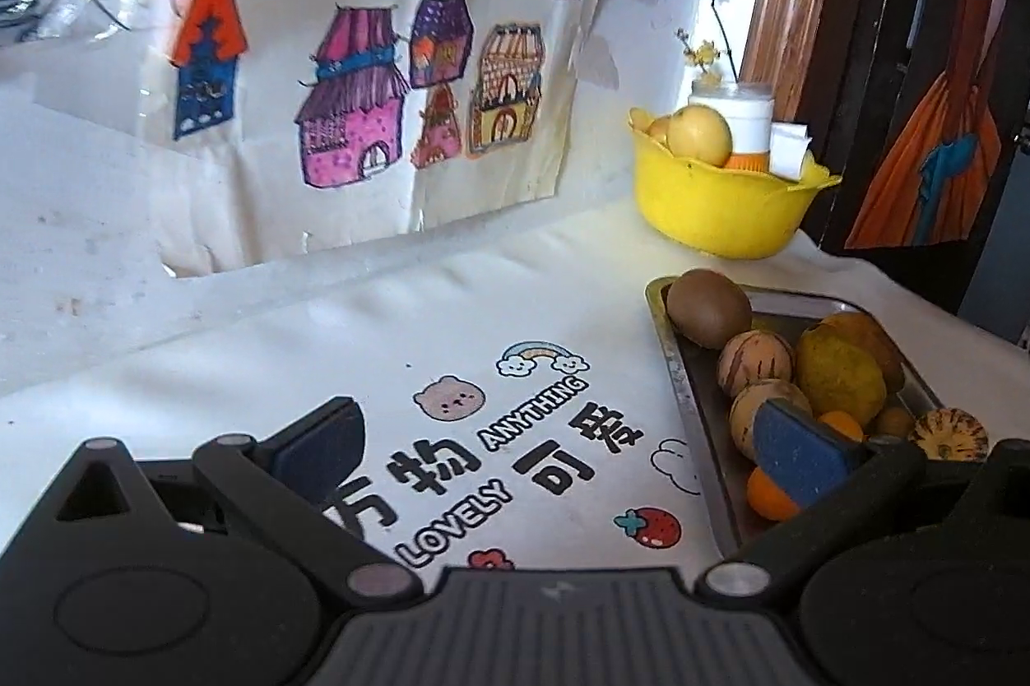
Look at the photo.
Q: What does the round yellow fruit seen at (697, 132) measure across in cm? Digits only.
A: 5.4
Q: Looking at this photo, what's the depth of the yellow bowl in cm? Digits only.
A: 51.8
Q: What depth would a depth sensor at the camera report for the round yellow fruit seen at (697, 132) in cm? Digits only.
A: 48.6
